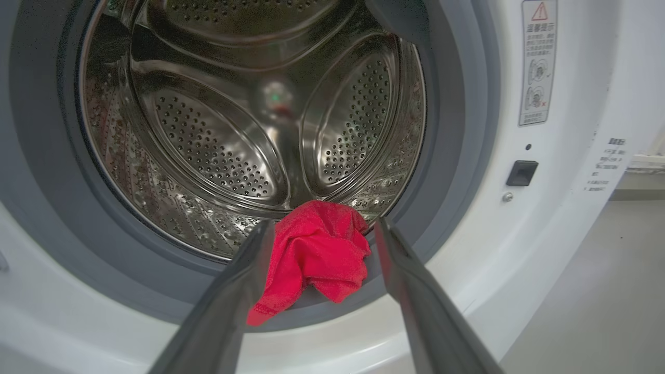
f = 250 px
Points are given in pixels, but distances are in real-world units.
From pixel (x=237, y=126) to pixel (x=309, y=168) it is 163 mm.
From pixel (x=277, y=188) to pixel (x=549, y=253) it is 467 mm.
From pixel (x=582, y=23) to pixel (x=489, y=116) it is 77 mm.
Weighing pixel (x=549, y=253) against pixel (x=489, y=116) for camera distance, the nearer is pixel (x=489, y=116).
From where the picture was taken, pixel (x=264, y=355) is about 256 mm away.
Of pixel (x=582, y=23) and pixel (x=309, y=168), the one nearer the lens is pixel (x=582, y=23).
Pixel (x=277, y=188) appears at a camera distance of 558 mm.
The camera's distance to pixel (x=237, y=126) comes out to 489 mm.
